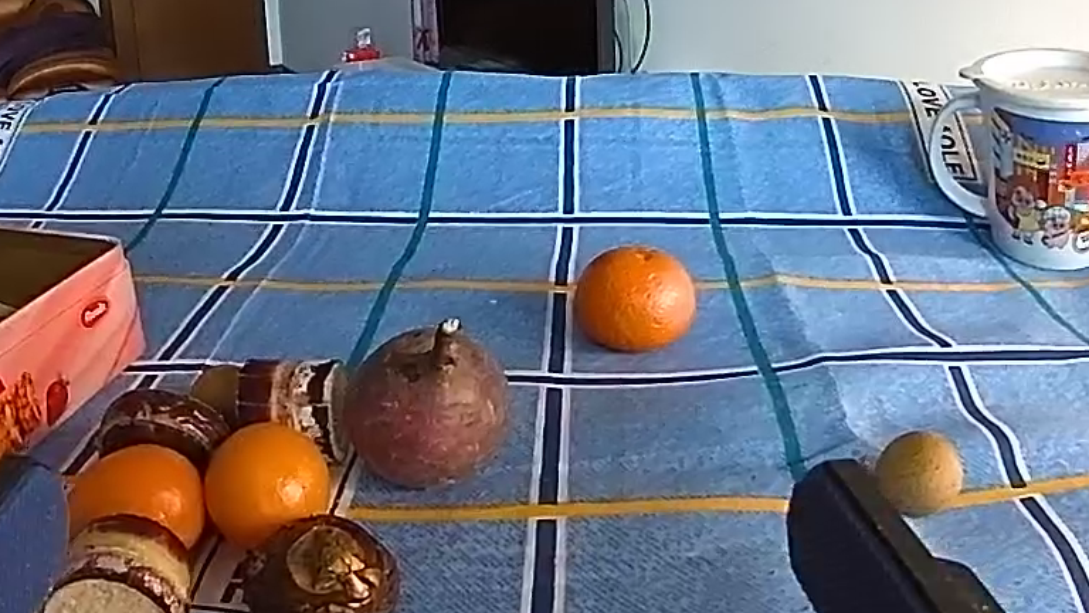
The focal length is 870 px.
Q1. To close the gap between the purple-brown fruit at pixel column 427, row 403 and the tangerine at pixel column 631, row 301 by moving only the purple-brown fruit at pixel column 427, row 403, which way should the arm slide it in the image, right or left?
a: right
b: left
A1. a

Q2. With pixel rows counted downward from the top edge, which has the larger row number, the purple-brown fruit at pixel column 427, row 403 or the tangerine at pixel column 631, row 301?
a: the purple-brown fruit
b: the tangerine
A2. a

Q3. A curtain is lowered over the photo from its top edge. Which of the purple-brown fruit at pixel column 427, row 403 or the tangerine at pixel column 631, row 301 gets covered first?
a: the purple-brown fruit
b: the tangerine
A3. b

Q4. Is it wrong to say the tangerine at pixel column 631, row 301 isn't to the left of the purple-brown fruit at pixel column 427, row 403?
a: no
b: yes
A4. a

